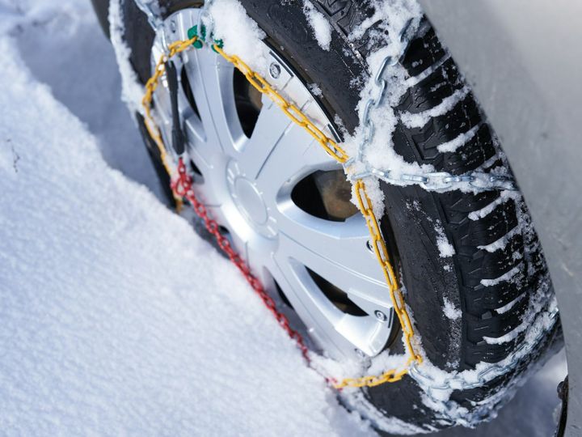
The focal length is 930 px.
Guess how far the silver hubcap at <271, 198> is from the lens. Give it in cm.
Approximately 93.7 cm.
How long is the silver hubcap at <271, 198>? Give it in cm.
Approximately 39.5 cm.
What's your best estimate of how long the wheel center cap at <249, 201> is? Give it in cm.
Approximately 9.0 cm.
